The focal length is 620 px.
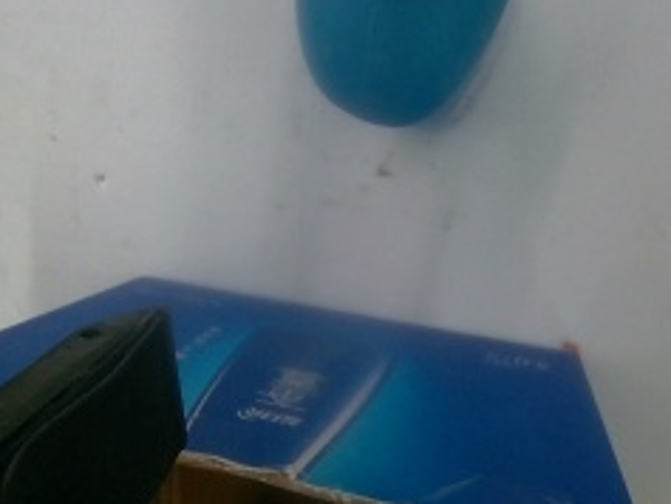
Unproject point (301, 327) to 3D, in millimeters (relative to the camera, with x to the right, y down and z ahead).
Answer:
(-16, 37, 303)

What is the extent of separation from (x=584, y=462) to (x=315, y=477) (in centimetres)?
9.5

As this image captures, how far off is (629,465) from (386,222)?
190 millimetres

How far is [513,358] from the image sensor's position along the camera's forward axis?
29.4 cm

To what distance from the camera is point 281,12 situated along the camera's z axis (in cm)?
31.4

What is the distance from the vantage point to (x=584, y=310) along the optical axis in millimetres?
306

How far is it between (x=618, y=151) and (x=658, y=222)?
0.041m

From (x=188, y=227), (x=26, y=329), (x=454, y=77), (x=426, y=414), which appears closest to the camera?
(x=454, y=77)

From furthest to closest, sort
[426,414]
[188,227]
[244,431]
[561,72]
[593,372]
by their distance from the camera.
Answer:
[188,227] > [593,372] > [561,72] > [426,414] > [244,431]

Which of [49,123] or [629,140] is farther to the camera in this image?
[49,123]

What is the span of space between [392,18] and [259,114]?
0.644 feet

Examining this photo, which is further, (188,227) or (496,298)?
(188,227)

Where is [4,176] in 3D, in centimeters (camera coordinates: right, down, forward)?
(-18.1, -4.1, 36.7)

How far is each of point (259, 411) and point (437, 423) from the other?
0.065 metres

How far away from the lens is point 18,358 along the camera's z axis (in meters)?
0.238

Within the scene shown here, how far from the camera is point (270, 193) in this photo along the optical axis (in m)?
0.333

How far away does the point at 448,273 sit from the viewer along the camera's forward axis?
0.319m

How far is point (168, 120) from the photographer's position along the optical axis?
1.111ft

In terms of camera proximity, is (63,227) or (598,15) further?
(63,227)

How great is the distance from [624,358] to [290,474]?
0.207 meters

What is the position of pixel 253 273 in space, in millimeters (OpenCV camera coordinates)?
(-44, 12, 345)

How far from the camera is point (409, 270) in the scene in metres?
0.323

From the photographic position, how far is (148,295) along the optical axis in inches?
12.84
